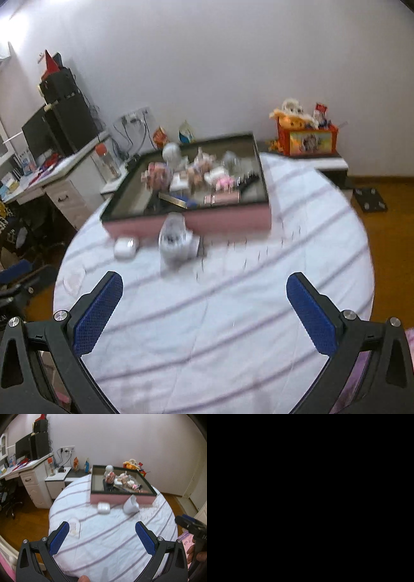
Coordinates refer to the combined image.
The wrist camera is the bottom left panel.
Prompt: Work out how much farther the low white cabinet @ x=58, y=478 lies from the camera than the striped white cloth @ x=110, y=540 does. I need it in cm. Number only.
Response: 69.7

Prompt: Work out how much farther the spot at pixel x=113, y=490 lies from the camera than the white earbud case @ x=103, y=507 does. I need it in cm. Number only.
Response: 6.7

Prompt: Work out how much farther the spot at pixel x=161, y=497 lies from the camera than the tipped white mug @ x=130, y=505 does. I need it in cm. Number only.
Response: 11.7

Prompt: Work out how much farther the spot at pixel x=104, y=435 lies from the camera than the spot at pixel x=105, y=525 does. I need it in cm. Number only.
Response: 62.5

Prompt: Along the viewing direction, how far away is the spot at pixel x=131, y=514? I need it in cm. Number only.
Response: 27.0

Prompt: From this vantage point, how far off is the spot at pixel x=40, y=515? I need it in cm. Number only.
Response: 94.5

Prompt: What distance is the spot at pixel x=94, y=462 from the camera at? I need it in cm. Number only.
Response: 114.1

